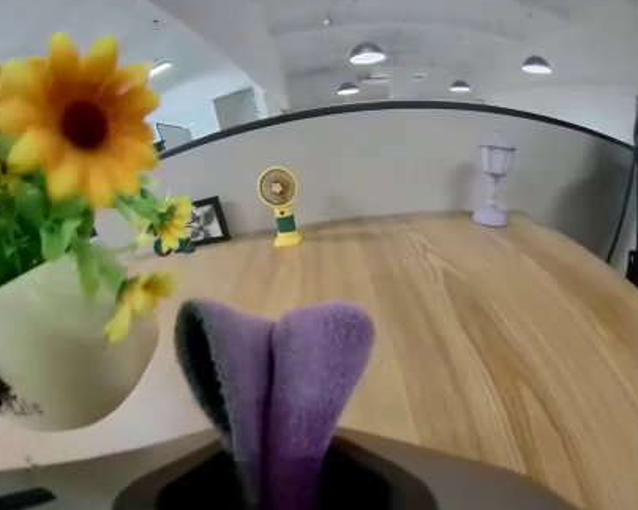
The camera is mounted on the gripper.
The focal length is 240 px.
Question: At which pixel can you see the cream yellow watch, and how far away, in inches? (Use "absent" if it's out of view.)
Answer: absent

Question: how far away is the folded purple cloth at (288, 395) from the camera in this shot
In inches, please. (Use "absent" if it's out of view.)
Answer: 2.6in.

